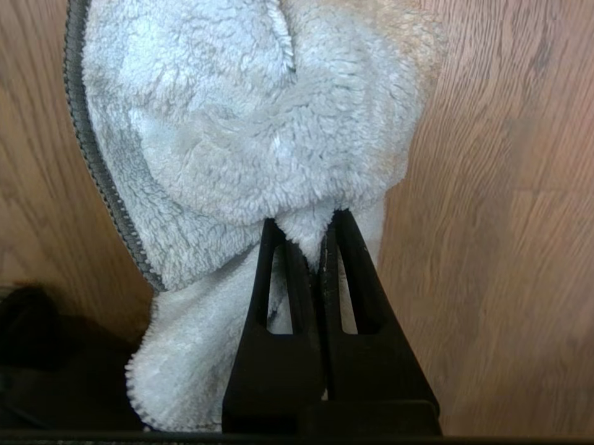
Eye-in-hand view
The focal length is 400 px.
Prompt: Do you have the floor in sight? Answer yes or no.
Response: yes

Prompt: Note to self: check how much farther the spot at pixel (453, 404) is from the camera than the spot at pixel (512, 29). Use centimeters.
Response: 21.0 cm

